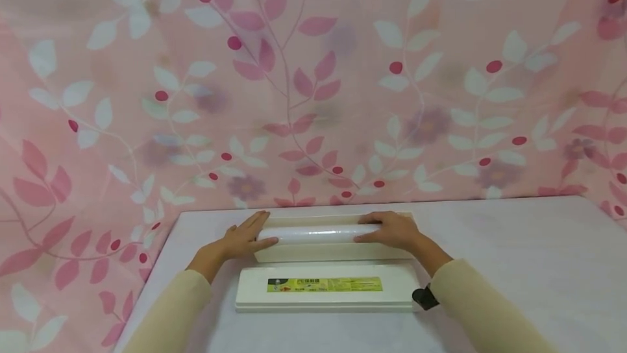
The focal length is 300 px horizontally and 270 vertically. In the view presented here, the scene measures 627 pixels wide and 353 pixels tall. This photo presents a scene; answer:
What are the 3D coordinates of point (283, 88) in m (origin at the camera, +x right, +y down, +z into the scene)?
(-0.056, -0.185, 0.560)

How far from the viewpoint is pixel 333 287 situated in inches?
22.79

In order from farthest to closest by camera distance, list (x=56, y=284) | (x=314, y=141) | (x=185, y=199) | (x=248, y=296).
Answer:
(x=185, y=199) > (x=314, y=141) > (x=248, y=296) > (x=56, y=284)

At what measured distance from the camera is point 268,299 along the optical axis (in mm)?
566

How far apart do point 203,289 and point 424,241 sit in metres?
0.375

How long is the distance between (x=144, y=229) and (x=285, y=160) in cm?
34.7

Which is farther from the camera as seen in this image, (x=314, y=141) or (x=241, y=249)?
(x=314, y=141)

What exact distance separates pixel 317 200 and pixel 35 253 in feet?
1.841

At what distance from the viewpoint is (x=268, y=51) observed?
20.00 inches

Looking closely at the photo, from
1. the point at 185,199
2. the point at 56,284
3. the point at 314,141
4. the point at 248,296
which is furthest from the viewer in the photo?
the point at 185,199

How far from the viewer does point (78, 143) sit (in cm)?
45.8

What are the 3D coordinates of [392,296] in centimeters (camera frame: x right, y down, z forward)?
(13.7, 23.4, 57.0)

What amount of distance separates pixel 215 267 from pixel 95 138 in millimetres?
334

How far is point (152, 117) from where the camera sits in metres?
0.580

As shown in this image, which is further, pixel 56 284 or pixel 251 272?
pixel 251 272

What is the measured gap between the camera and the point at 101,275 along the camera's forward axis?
51.3 cm

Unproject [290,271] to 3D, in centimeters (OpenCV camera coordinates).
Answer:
(-4.8, 20.6, 60.9)

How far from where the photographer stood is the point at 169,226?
0.743 meters

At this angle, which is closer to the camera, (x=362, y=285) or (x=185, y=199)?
(x=362, y=285)

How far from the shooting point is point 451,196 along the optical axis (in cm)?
78.5

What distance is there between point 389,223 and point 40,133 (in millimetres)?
584

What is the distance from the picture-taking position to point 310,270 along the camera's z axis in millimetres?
613

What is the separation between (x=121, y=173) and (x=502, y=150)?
784 mm
